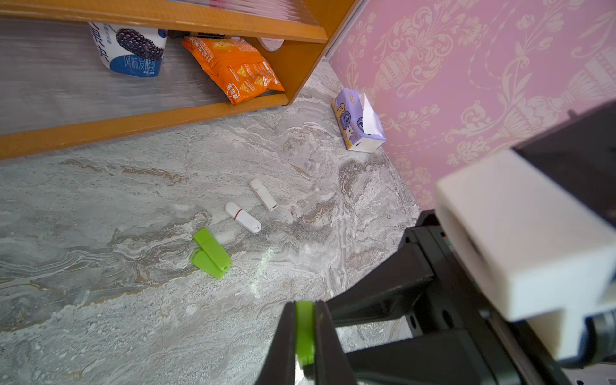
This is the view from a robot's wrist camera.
depth order the matching green cover near (304,333) vs the rounded white drive near (242,218) - farther: The rounded white drive
depth to the spot at (381,363): 10cm
camera depth of the spot at (426,226): 13cm
Euclidean distance the rounded white drive near (242,218) to the matching green cover near (304,333): 24cm
the spot at (285,232) / the spot at (383,195) distance: 30cm
